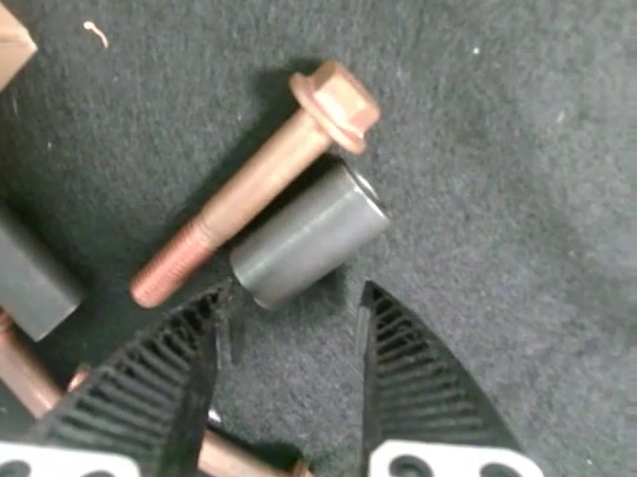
Set the gripper width for the dark sleeve near [310, 238]: how wide is it? Give it in centimeters.
1.9 centimeters
The dark sleeve near [310, 238], length end to end? Give it in centimeters.
3.9 centimeters
Give the depth of the black cloth near [496, 81] relative to the camera. Give it in centimeters.
11.5 centimeters
Estimate how far from the lens the copper bolt near [258, 192] is. Give it in centimeters.
12.6 centimeters
